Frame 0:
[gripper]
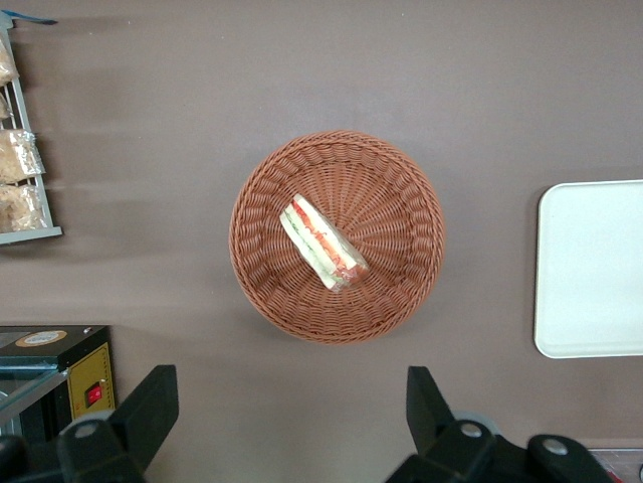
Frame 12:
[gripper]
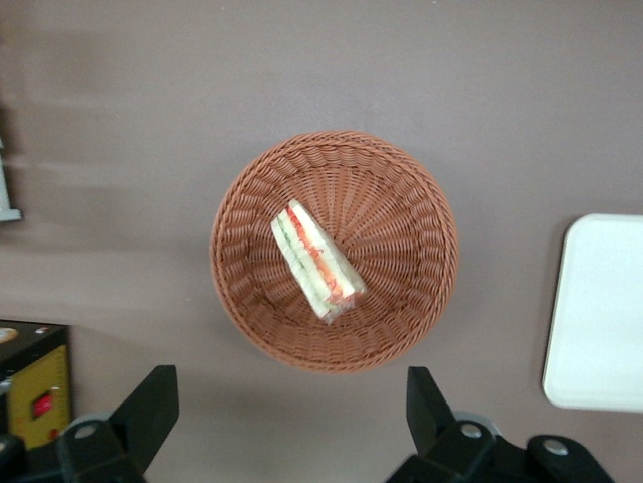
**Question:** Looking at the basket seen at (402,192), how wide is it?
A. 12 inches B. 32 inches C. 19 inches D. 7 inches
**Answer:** A.

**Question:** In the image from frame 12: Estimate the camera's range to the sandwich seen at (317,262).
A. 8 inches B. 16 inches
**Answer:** B.

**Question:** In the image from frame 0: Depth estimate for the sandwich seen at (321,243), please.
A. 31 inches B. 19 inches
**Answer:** B.

